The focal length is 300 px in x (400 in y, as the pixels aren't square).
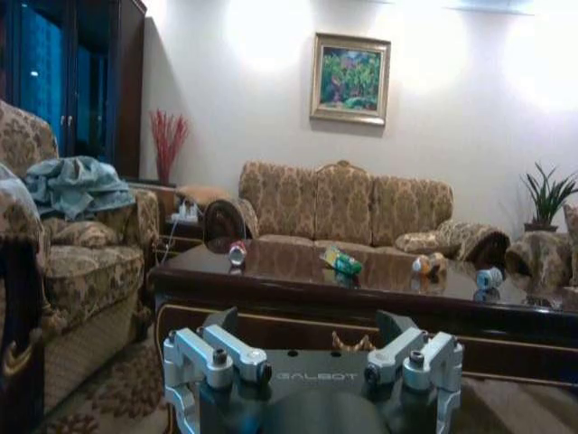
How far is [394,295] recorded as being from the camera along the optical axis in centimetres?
98.2

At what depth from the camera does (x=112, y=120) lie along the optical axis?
2.74m

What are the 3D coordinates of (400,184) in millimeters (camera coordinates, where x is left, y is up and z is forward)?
(-1048, 242, 2828)

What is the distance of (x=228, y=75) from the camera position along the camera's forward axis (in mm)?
3118

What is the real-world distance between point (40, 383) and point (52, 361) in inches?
2.78

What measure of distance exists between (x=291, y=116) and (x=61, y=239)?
2225 millimetres

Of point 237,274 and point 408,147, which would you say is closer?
point 237,274

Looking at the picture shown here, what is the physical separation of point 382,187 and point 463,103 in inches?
46.36

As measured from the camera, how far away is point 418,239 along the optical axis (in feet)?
7.75

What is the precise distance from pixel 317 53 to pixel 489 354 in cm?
266.6

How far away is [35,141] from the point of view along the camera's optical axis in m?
1.66

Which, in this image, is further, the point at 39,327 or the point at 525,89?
the point at 525,89

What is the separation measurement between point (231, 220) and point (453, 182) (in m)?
2.36

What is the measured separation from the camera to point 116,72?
270.8 cm

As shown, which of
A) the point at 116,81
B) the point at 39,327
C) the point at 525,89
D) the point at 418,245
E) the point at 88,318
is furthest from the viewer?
the point at 525,89

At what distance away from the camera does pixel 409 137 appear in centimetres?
309.9

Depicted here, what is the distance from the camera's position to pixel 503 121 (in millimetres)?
3062

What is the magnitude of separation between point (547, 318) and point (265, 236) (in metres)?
1.93

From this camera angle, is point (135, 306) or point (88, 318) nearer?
point (88, 318)

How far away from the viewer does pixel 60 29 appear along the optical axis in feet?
9.12

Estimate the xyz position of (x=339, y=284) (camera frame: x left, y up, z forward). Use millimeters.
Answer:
(-163, -171, 1014)

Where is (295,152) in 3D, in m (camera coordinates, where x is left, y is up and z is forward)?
(-0.040, 0.527, 3.132)

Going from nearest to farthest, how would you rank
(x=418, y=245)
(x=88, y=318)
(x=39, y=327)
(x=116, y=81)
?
(x=39, y=327)
(x=88, y=318)
(x=418, y=245)
(x=116, y=81)
